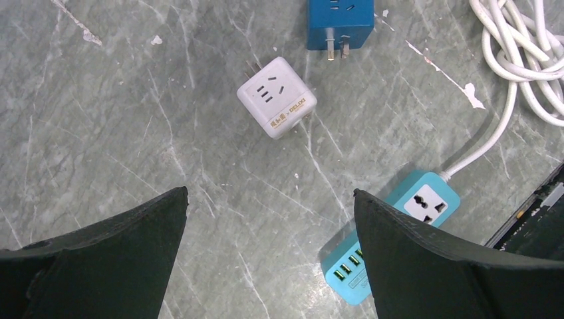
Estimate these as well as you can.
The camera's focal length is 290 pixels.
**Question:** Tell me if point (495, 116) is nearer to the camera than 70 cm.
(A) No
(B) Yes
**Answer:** (B) Yes

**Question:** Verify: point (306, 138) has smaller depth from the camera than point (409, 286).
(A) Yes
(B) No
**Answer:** (B) No

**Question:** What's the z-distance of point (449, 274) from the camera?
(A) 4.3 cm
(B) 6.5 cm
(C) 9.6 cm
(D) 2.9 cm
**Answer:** (B) 6.5 cm

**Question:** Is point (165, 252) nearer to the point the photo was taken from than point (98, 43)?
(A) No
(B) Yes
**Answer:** (B) Yes

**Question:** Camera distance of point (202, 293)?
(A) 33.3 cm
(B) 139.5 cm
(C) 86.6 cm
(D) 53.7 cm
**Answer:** (A) 33.3 cm

